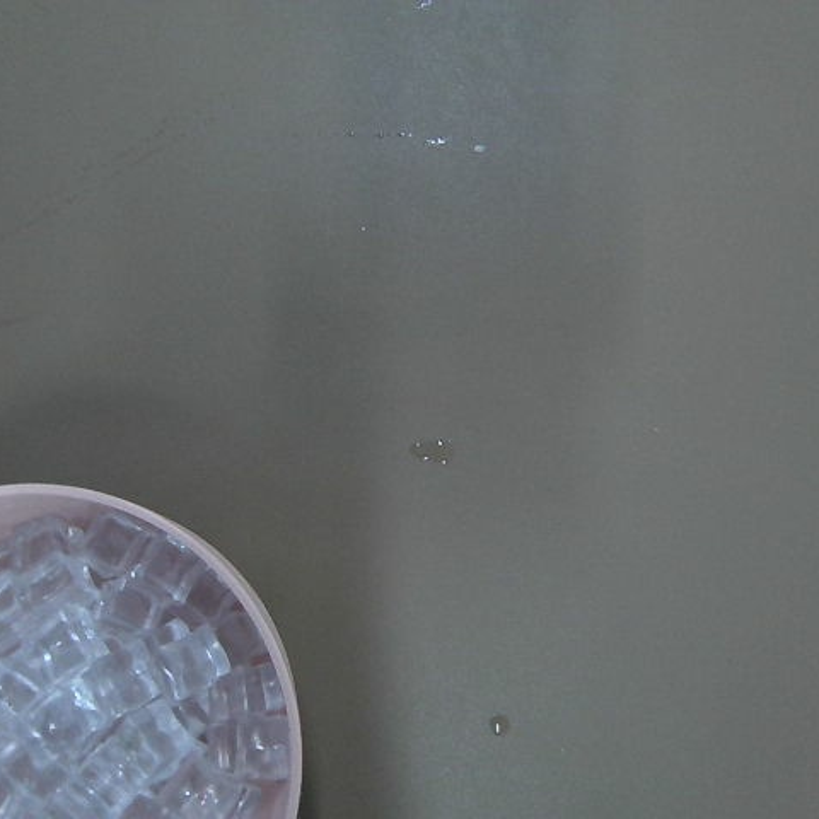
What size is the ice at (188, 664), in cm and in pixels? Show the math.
True size ~ 2.5 cm
Opposite edges: (165, 676), (222, 648)
Apparent size = sqrt((222 - 165)**2 + (676 - 648)**2) = 64 px
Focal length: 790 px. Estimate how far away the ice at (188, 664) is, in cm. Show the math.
Depth = focal length * true size / apparent size = 790 * 2.5 / 64 = 30.9 cm
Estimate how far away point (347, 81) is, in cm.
39.8
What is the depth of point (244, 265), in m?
0.393
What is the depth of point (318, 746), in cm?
37.6
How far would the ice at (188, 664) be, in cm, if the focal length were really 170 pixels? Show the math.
Depth = focal length * true size / apparent size = 170 * 2.5 / 64 = 6.6 cm
